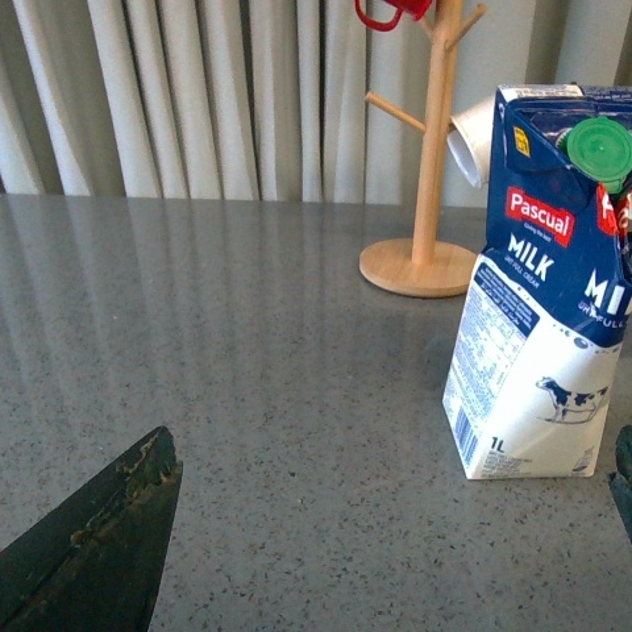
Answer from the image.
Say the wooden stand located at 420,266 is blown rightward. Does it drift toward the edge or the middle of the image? The edge.
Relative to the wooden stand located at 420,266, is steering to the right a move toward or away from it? Toward.
